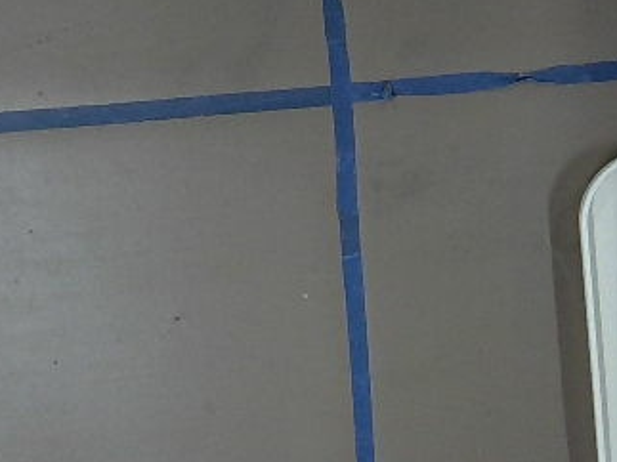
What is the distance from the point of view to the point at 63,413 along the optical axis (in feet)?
1.551

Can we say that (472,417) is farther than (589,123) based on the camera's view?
Yes

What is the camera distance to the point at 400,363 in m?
0.474

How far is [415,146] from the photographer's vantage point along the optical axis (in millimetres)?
446

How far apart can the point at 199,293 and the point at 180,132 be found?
0.084 meters

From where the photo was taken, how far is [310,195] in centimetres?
45.0

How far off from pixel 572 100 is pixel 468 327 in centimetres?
12.9

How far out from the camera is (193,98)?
0.435 m

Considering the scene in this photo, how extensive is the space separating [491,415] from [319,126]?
7.24 inches

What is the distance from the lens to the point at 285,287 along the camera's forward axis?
1.512 feet

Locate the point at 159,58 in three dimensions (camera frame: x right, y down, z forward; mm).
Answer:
(-72, -84, 429)

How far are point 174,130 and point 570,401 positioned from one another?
25.7cm

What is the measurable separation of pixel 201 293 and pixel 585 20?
23.7 centimetres

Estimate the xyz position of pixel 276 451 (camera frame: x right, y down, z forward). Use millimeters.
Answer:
(-17, 119, 484)

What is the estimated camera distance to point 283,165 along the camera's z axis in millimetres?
445

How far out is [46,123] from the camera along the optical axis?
0.434m

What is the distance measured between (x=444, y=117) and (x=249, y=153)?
9.9cm

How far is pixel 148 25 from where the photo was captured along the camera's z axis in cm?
42.5

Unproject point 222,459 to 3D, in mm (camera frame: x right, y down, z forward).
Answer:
(-46, 123, 483)

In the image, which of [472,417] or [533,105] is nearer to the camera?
[533,105]

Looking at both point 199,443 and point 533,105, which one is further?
point 199,443
